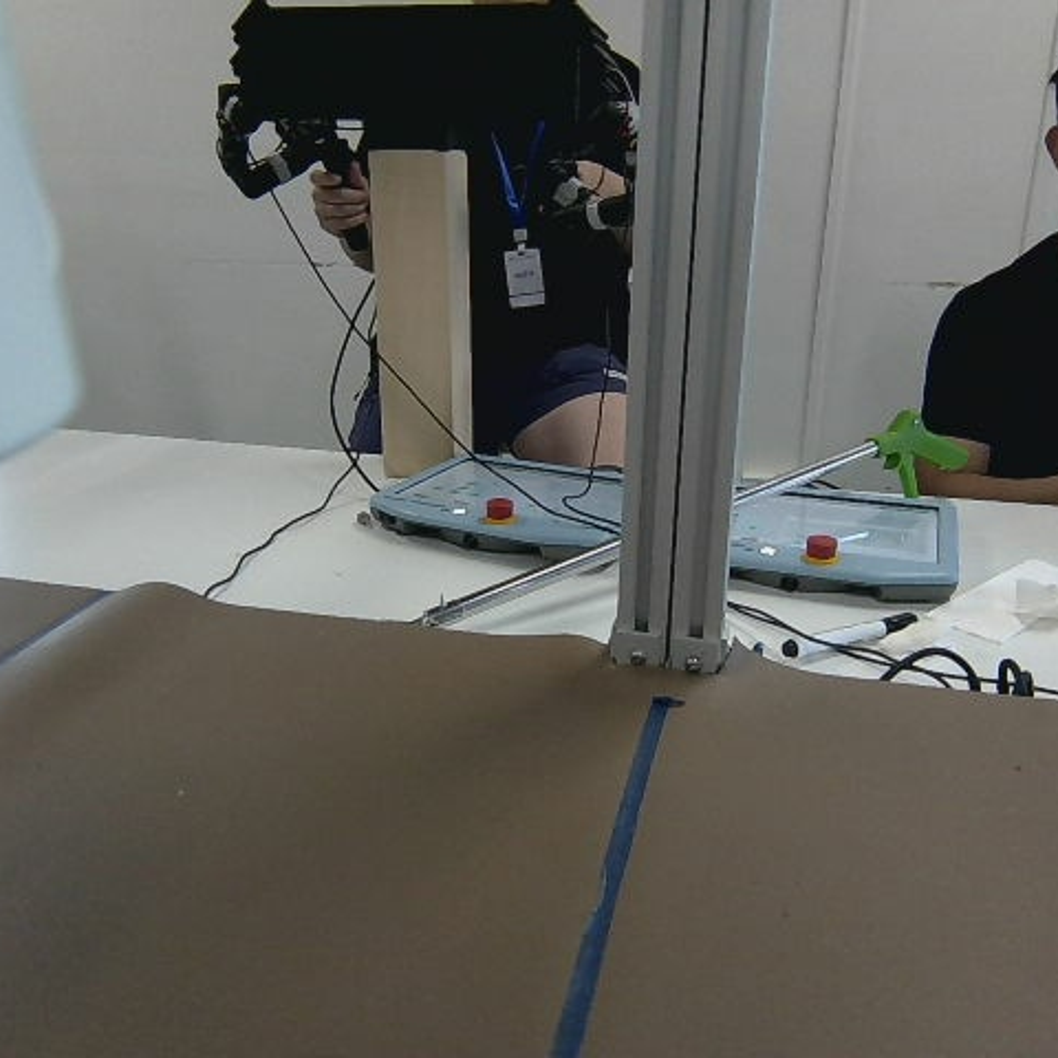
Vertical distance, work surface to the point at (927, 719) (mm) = 0
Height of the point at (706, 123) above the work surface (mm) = 302
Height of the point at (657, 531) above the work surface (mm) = 91
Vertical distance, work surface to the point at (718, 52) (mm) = 333
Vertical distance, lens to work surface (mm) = 301
